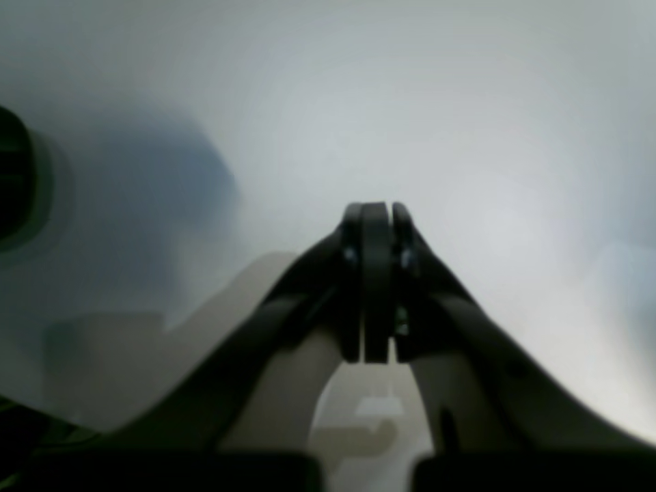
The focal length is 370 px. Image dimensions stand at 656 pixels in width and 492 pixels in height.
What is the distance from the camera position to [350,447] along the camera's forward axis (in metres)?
0.174

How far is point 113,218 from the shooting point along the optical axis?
0.200 m

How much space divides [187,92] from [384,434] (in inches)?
7.83

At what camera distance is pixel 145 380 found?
191 millimetres

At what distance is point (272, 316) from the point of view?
0.249 feet

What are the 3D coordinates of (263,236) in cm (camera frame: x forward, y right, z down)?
(19.1, -3.1, -0.5)

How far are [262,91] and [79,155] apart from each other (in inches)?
3.86

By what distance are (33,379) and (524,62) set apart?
296mm

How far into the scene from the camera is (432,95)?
7.47 inches

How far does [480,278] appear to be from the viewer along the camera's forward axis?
6.93 inches

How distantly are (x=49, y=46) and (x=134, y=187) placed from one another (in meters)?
0.091

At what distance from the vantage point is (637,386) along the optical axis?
15.9 cm

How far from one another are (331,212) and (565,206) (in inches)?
4.68

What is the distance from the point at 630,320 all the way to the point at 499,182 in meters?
0.093

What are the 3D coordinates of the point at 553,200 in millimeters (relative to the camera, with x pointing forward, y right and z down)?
(177, 115, -23)

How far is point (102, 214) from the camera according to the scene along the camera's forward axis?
0.201m

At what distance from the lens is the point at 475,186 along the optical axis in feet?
0.597

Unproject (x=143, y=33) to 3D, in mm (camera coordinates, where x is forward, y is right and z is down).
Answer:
(210, -97, -113)
